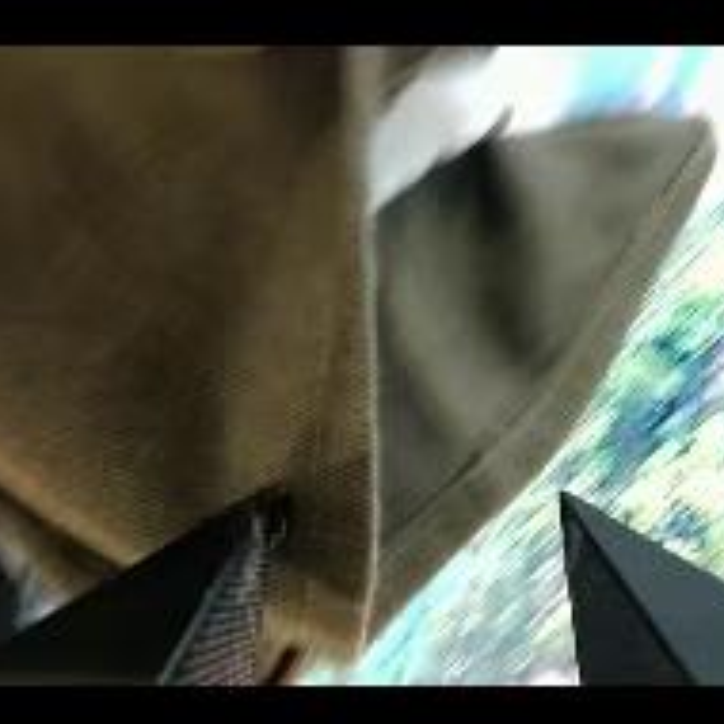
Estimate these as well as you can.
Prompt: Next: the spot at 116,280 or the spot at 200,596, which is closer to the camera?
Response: The spot at 200,596.

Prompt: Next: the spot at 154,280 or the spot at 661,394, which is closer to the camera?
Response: The spot at 154,280.

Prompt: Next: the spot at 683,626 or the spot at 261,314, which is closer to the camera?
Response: The spot at 683,626.

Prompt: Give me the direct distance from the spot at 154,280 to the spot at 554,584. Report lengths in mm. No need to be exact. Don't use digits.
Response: Two hundred sixty-six millimetres.

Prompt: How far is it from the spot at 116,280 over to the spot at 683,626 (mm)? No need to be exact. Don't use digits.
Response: One hundred seventeen millimetres.

